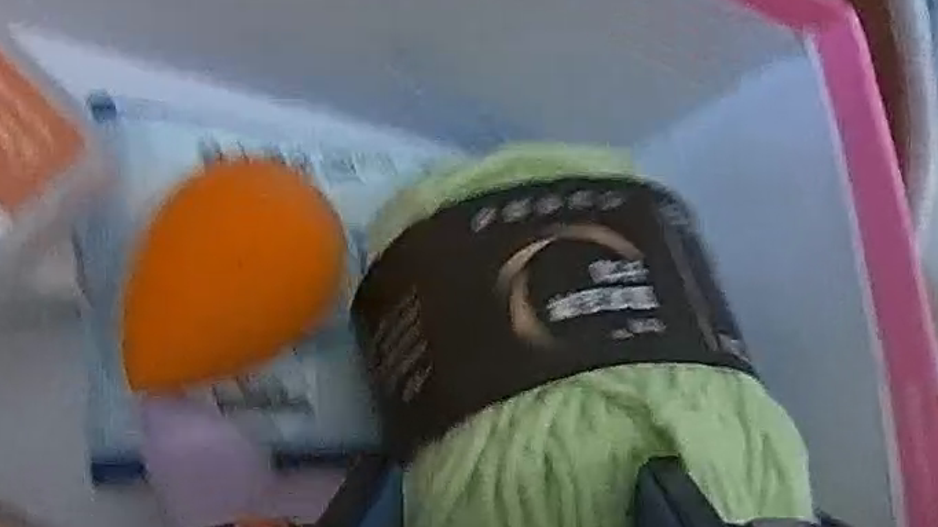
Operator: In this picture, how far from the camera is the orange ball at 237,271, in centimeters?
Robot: 17.9 cm.
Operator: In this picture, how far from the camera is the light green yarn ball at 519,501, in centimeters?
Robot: 14.0 cm.
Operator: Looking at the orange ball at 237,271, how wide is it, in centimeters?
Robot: 4.3 cm.
